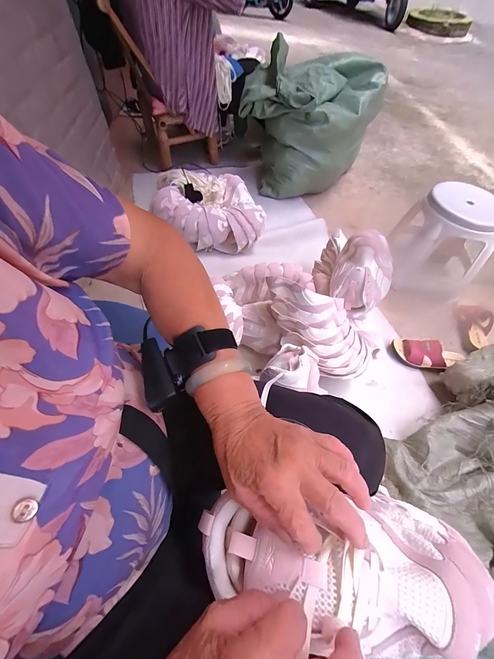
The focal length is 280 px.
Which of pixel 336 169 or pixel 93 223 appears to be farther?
pixel 336 169

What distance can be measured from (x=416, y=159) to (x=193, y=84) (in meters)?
1.414

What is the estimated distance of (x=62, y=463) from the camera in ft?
0.610

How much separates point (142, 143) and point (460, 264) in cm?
164.9

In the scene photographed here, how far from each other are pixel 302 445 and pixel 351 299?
59.8 centimetres

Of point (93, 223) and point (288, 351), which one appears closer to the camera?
point (93, 223)

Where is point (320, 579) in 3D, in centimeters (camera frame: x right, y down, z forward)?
(5.6, 19.1, 21.6)

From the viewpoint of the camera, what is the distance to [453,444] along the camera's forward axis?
0.710 m

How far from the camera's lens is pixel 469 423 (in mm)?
705

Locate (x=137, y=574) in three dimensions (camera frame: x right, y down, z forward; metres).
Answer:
(-0.103, 0.229, 0.265)

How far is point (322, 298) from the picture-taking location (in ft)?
2.240

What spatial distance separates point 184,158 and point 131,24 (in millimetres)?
524

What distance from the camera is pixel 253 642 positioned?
0.533 ft

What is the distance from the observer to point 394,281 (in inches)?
42.13

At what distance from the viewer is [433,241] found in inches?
36.56

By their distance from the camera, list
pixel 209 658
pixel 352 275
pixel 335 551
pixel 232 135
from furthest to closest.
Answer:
1. pixel 232 135
2. pixel 352 275
3. pixel 335 551
4. pixel 209 658

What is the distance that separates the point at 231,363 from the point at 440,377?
84.6cm

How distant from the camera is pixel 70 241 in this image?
21.0 cm

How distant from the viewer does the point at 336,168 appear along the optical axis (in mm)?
1163

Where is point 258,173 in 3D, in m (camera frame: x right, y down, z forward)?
(0.057, -0.779, 1.414)

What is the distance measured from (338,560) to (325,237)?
1158 millimetres

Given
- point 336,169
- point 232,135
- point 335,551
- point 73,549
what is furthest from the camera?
point 232,135

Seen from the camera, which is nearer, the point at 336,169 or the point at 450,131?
the point at 336,169
